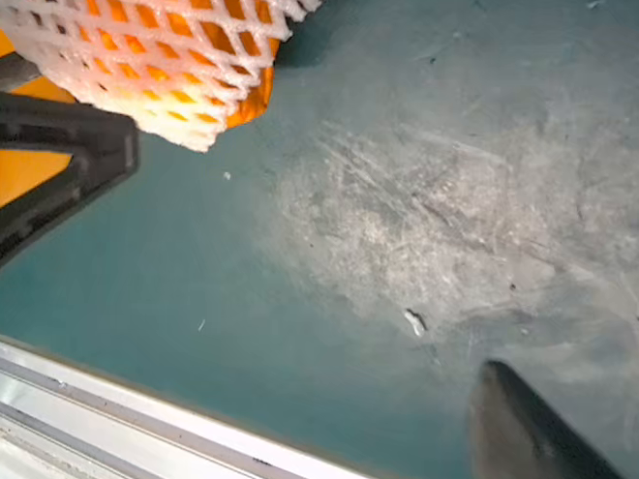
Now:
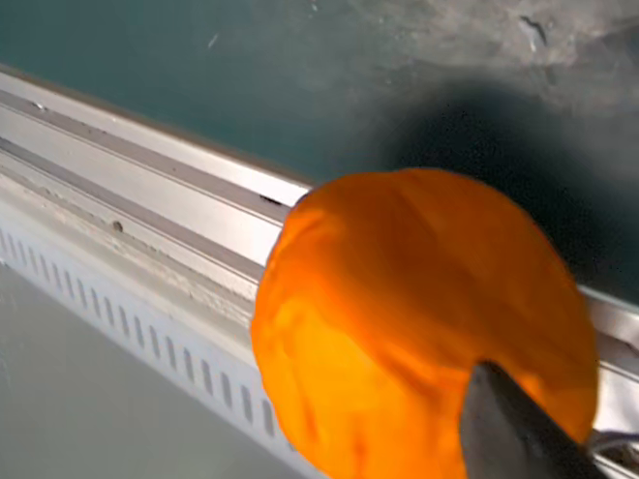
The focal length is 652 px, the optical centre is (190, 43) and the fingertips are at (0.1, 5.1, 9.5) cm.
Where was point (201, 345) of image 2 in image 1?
out of view
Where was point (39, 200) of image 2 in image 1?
[60, 475]
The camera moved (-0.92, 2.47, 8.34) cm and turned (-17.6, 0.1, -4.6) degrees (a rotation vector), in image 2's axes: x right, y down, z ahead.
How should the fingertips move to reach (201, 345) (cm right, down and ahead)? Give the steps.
Match in image 1: out of view, so can't triangulate
Depth ≈ 28.7 cm
Right of the camera ≈ 0.5 cm
Down from the camera ≈ 12.4 cm
Offset = (right, down, depth) − fingertips = (0.5, 12.4, 28.7) − (0.1, 5.1, 9.5) = (0.4, 7.3, 19.2) cm
Is that point where the fingertips would close? no
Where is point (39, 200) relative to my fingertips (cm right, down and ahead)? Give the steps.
Match in image 1: (60, 475)
Lens distortion: small, but non-square pixels can throw off triangulation
Depth ≈ 34.7 cm
Right of the camera ≈ -8.1 cm
Down from the camera ≈ 7.8 cm
Offset = (right, down, depth) − fingertips = (-8.1, 7.8, 34.7) − (0.1, 5.1, 9.5) = (-8.2, 2.7, 25.2) cm
Is that point where the fingertips would close? no
